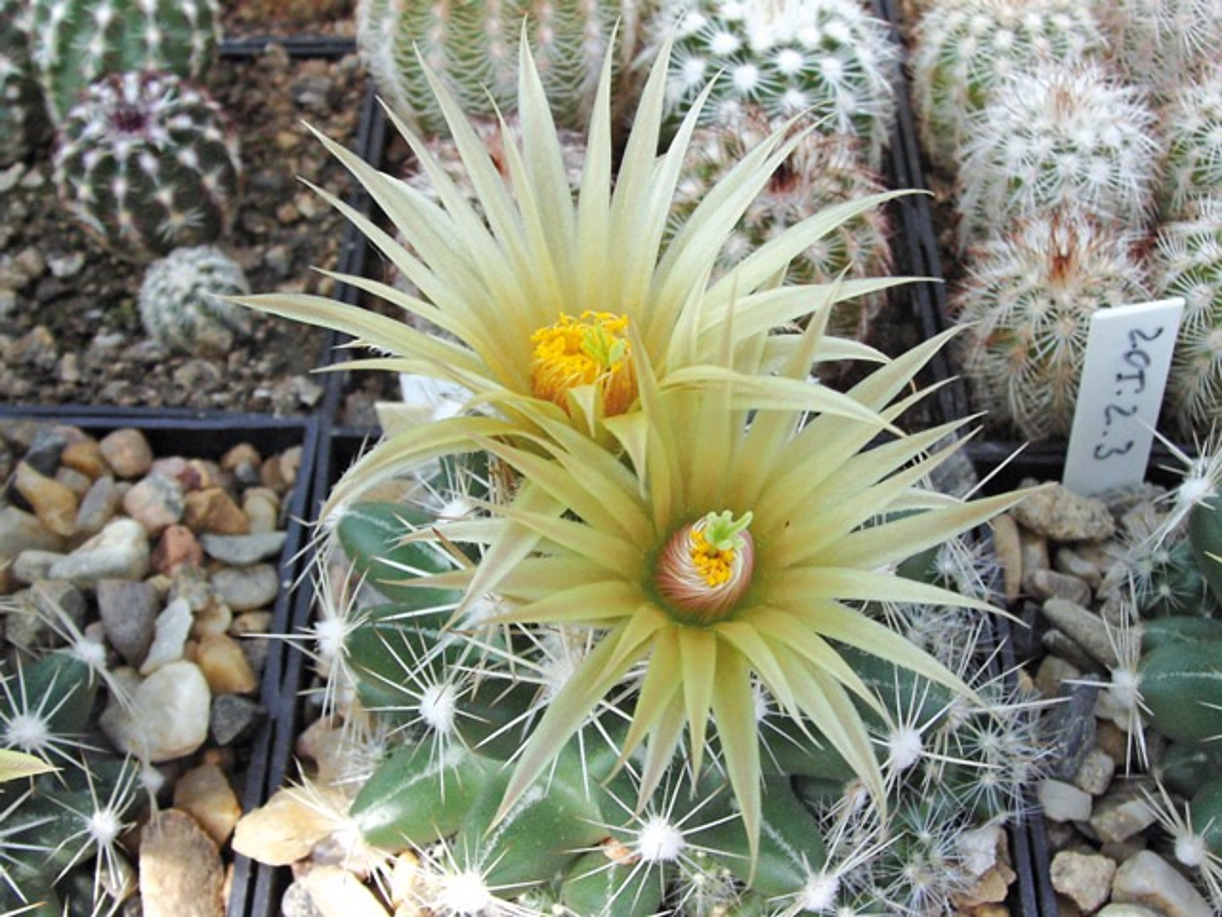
Prompt: In this image, which is closer: the light gray pebble near [1064, 514] or the cactus flower near [722, 566]?
Response: the cactus flower

Prompt: From the camera, how far is the beige pebble near [209, 801]? No need to be exact. Don't use digits.
Response: twenty-five centimetres

Prompt: Ranking the globular cactus near [1200, 316] and the open cactus bloom near [569, 270] by distance from the camera, which comes out farther?
Response: the globular cactus

Prompt: I want to know how far the spot at [128, 436] is from the spot at [174, 121]. No need to be exact. Don't use digits.
Response: five centimetres

Prompt: I'm wondering how far the globular cactus near [1200, 316] is from the open cactus bloom near [569, 270]. No need to be exact. Don't use digits.
Response: ten centimetres

Prompt: Report the depth value at the spot at [814, 190]. No need to be exact. Don't use digits.
Response: twenty-six centimetres

Prompt: How far do you reckon the cactus flower near [722, 566] is from the beige pebble near [209, 801]? No need to be exact. Don't use digits.
Response: nine centimetres

